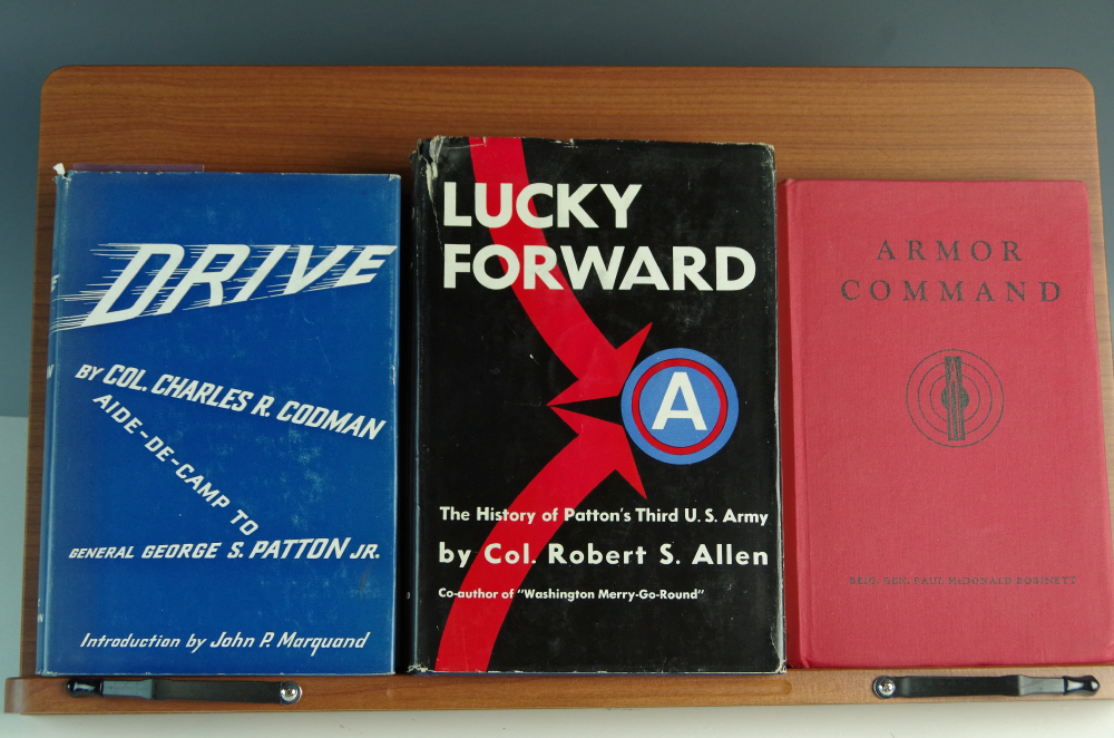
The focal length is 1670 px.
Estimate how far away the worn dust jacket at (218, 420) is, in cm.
71.3
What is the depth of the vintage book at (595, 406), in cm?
70.7
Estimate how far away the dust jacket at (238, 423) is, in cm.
71.3
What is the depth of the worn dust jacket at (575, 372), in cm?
70.7
